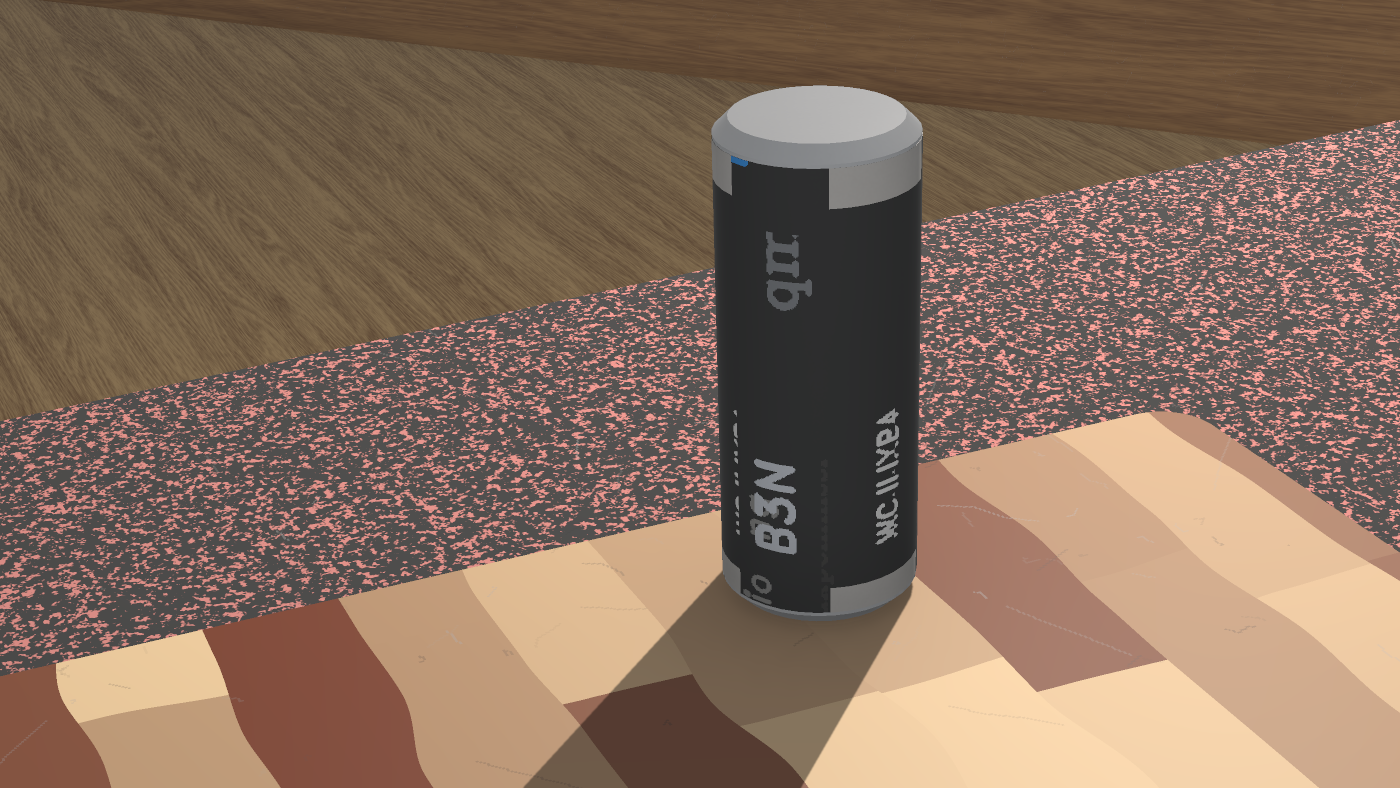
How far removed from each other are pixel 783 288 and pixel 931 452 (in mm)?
153

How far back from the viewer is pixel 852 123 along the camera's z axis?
0.590 metres

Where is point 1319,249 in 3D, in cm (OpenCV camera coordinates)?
(22.5, -5.3, 86.7)

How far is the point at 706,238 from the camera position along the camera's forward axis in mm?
3437

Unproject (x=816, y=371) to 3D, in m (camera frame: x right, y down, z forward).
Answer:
(0.029, -0.006, 0.599)

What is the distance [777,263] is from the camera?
0.589m

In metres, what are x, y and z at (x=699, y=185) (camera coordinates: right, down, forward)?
(-0.001, -0.318, 3.635)

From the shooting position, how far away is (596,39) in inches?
164.26

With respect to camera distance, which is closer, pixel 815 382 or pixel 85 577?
pixel 815 382

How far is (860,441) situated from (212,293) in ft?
9.147

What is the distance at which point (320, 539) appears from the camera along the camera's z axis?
0.689 metres

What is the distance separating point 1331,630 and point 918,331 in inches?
5.28

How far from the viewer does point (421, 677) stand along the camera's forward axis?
0.615 metres

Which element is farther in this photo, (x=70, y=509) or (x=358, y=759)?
(x=70, y=509)

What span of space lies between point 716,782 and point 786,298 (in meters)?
0.120

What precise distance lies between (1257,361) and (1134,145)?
3.029 m

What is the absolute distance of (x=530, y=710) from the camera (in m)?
0.599

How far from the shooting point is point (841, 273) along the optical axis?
588mm

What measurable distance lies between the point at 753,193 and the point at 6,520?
263 millimetres

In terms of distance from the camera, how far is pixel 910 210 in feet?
1.948
